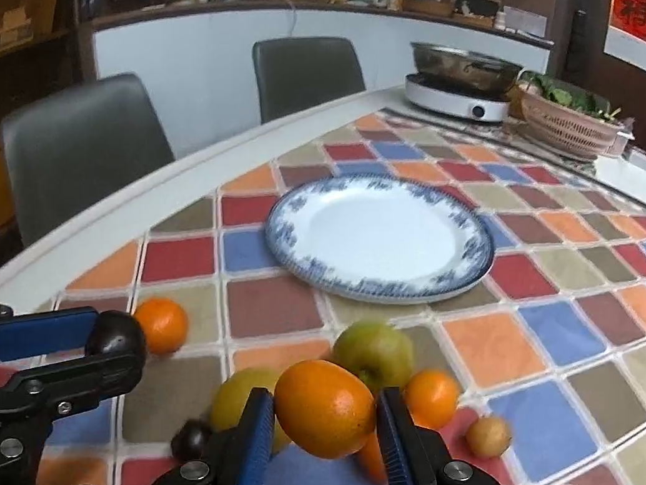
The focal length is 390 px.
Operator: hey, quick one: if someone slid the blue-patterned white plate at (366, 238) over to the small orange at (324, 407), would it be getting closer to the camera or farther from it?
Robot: closer
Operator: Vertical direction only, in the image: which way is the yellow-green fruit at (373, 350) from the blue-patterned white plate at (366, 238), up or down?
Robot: down
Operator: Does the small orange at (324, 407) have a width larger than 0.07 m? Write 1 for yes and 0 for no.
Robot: 0
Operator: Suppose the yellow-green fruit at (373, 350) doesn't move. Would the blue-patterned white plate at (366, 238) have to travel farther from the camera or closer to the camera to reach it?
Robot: closer
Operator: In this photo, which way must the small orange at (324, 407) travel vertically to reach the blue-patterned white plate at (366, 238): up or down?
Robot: up
